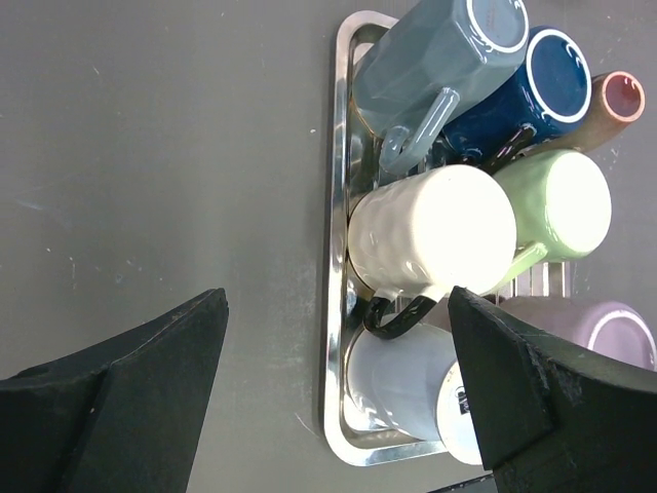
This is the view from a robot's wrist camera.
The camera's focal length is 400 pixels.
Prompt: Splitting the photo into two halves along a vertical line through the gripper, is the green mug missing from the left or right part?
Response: left

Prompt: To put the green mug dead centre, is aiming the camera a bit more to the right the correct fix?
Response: yes

